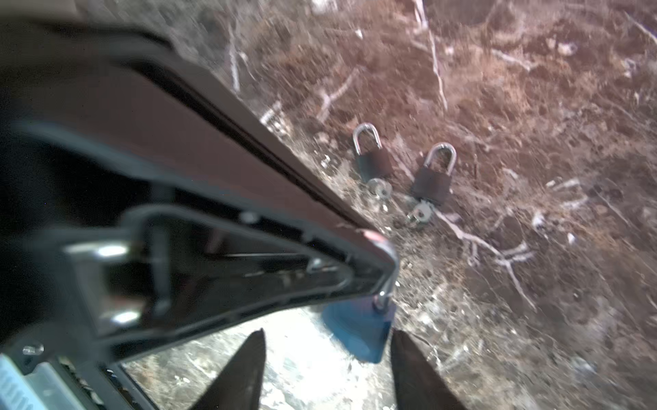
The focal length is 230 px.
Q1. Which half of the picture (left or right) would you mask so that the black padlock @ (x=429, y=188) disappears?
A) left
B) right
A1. B

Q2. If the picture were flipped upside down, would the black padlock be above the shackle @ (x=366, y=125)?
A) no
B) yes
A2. B

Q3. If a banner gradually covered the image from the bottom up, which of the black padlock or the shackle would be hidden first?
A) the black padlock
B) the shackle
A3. A

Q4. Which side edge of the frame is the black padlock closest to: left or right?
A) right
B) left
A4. A

